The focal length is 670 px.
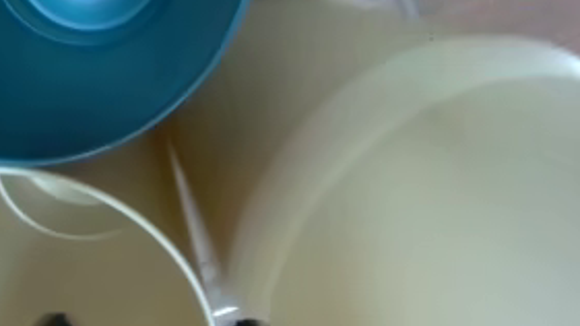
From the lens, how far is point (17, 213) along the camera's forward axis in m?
0.264

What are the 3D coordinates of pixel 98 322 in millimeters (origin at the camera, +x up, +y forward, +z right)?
(-54, 223, -65)

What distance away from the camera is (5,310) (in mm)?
225

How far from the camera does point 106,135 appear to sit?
0.131 meters

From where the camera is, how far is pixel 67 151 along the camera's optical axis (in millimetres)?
125

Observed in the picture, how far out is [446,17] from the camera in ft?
1.021

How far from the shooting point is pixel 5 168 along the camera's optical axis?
12.3cm

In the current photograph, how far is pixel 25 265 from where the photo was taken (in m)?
0.249

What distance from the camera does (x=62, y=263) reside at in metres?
0.257

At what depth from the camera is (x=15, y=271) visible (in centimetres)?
24.3
